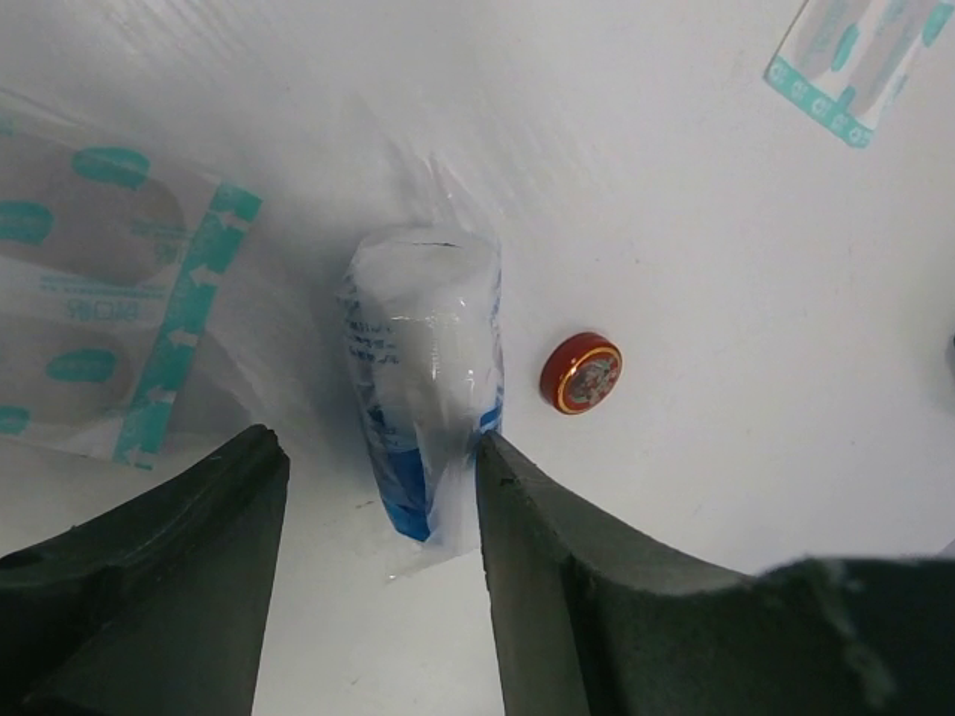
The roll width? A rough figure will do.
3 centimeters
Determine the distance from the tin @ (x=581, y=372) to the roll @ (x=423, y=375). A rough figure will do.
7 centimeters
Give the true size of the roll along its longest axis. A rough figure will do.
8 centimeters
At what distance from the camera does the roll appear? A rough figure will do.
14 centimeters
